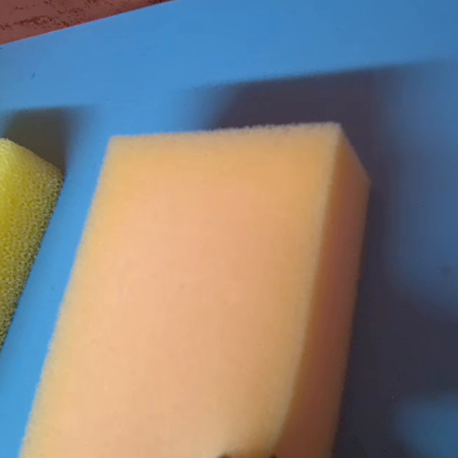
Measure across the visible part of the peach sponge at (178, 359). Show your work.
Actual size ≈ 7.2 cm
Endpoints: (56, 326), (339, 404)
Apparent size = √((339 − 56)² + (404 − 326)²) = 294 px
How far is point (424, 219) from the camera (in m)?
0.115
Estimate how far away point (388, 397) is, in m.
0.106
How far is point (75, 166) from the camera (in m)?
0.197
